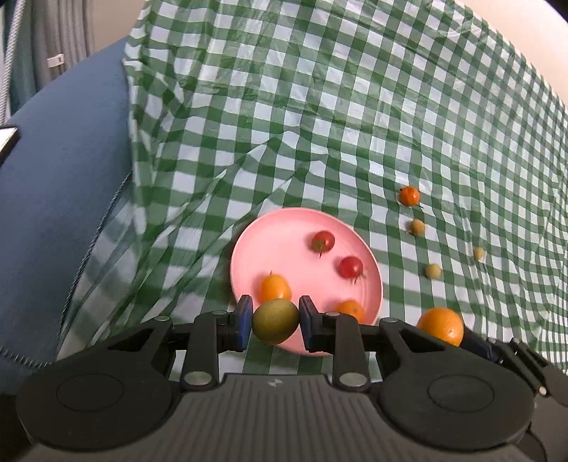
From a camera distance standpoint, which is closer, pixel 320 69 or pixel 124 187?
pixel 124 187

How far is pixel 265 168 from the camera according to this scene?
0.42m

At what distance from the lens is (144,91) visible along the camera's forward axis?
0.957 ft

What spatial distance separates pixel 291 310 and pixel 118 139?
281mm

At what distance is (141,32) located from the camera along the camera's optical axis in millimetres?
296

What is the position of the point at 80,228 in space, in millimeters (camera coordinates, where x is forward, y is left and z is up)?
(224, 209, 9)

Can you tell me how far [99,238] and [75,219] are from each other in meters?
0.05

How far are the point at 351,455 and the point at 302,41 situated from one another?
22.33 inches

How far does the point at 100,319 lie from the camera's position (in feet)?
0.70

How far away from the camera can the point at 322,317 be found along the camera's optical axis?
0.10 m

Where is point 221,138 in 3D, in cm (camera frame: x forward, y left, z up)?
(42.2, 9.4, 16.7)

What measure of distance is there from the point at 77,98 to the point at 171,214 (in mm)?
204

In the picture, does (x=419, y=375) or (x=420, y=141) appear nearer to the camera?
(x=419, y=375)

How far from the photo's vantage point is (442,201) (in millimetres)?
483

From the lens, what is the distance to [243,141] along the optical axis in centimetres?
43.6

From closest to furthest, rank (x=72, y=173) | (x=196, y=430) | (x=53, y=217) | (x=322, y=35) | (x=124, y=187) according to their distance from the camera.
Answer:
(x=196, y=430), (x=53, y=217), (x=72, y=173), (x=124, y=187), (x=322, y=35)

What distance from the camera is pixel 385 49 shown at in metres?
0.42

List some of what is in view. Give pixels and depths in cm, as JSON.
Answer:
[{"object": "orange", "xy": [441, 325], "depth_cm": 14.5}, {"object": "pink plate", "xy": [284, 245], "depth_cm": 34.8}, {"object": "yellow-green fruit", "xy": [276, 321], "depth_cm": 12.7}]
